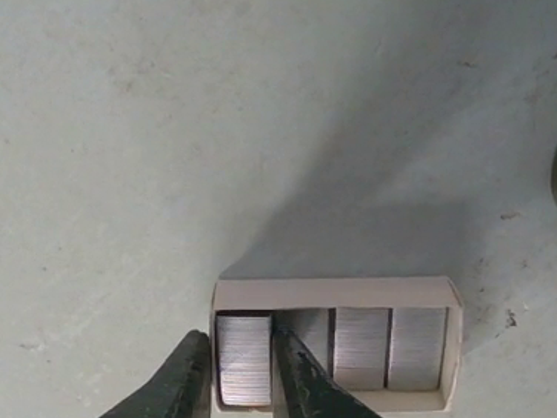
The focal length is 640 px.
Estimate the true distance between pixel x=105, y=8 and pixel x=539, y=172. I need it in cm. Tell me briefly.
About 10 cm apart.
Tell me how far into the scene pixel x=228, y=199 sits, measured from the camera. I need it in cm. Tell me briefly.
About 14 cm from the camera.
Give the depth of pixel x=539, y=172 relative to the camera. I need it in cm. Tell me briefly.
About 14 cm.
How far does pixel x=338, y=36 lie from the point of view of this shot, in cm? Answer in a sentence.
It's roughly 13 cm from the lens.
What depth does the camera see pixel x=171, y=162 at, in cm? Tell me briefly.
14 cm.
